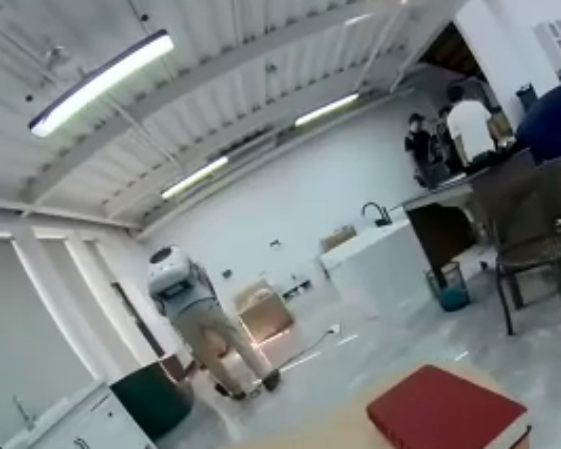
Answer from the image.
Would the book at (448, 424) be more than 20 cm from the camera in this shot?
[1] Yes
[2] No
[1]
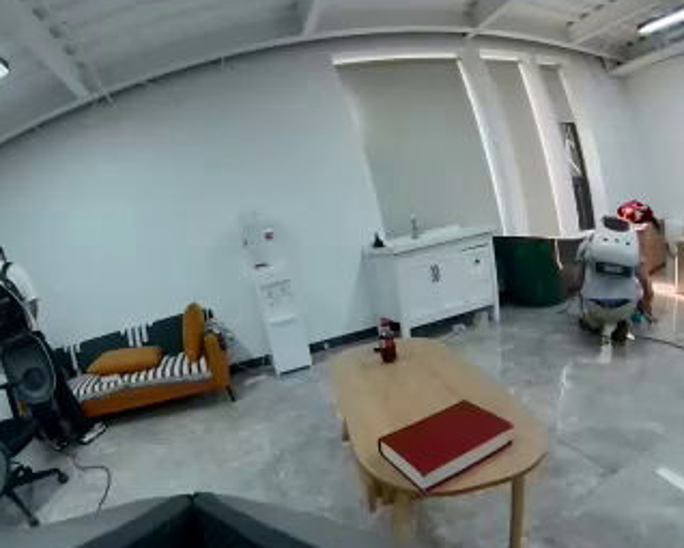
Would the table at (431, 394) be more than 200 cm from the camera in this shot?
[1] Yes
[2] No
[2]
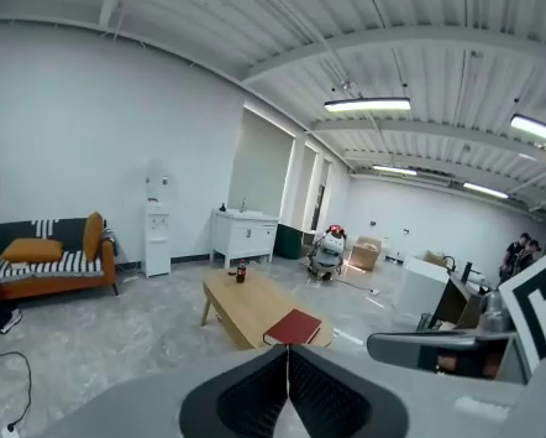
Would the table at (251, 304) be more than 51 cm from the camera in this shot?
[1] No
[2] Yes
[2]
